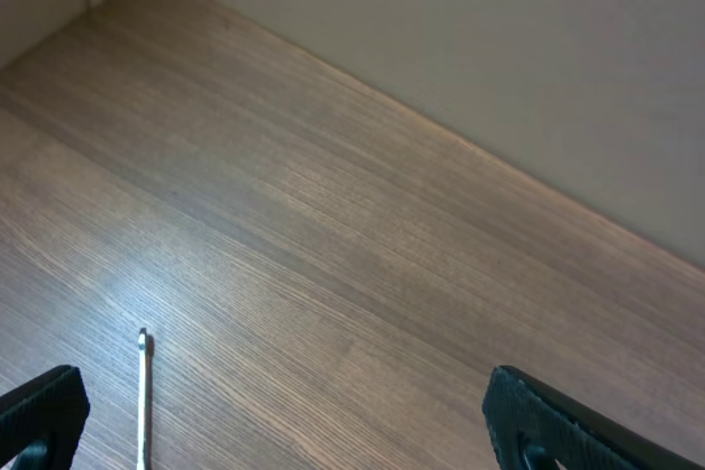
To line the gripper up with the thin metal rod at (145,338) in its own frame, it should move 4.7 inches to the left and 6.2 inches down.
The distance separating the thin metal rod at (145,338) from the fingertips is 11.2 inches.
